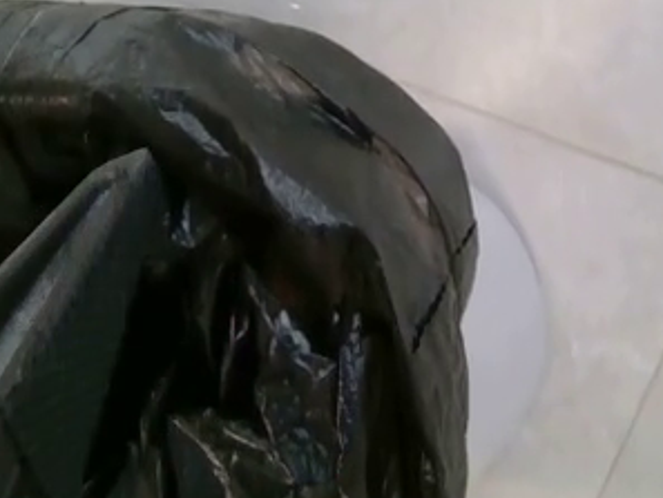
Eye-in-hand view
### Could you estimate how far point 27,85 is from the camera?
7.1 in

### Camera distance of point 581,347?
15.7 in

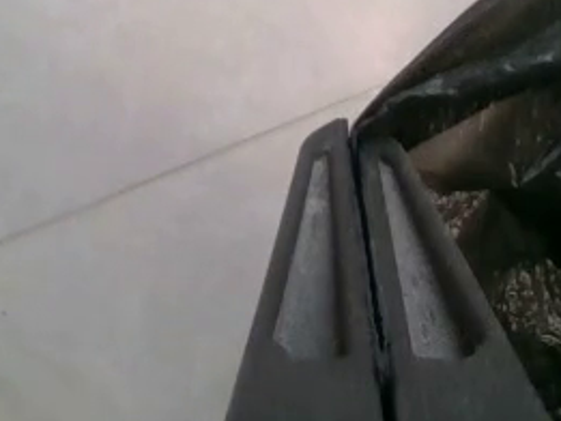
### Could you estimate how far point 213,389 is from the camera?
16.1 in

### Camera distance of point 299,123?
16.3 in

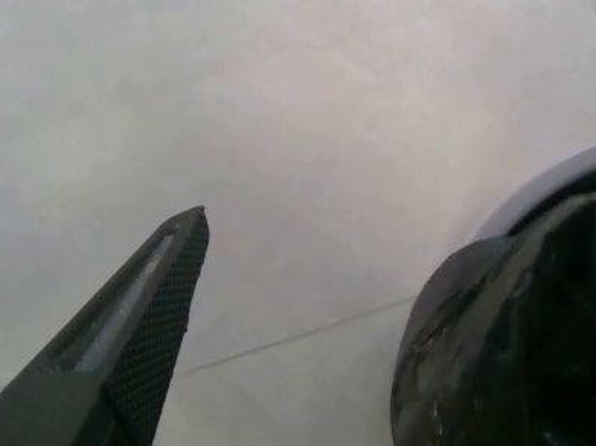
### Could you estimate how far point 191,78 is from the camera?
19.3 in

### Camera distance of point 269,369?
17.7 in

